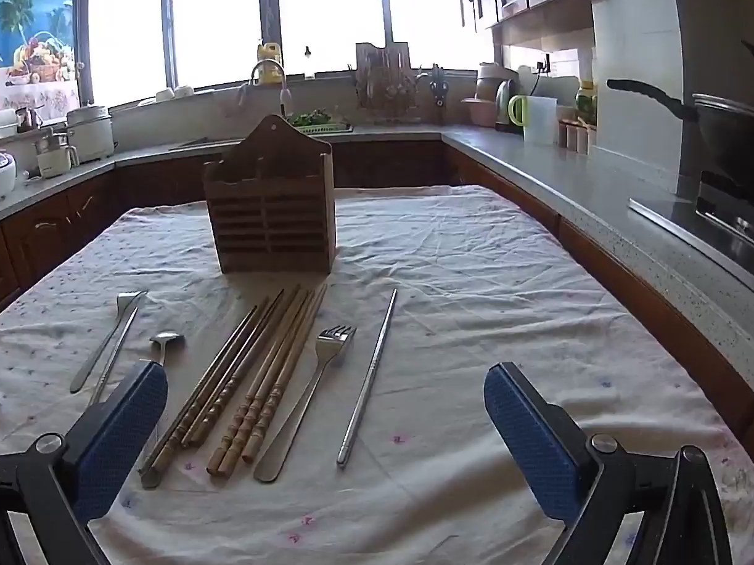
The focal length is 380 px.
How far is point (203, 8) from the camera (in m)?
1.880
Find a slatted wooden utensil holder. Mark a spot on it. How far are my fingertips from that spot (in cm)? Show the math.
Where the fingertips would meet: at (327, 357), depth ≈ 12.9 cm
Slatted wooden utensil holder: at (270, 193), depth ≈ 42.0 cm
Ahead = object depth - fingertip depth = 42.0 - 12.9 = 29.1 cm
Right of the fingertips ≈ -6.1 cm
Down from the fingertips ≈ -10.4 cm
Total distance = √(ahead² + right² + down²) = √(29.1² + (-6.1)² + (-10.4)²) = 31.5 cm
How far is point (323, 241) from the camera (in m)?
0.436
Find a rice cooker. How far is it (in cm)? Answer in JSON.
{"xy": [88, 126], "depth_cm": 163.5}
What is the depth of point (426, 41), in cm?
185.2
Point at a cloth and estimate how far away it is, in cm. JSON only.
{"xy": [431, 532], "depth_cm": 15.1}
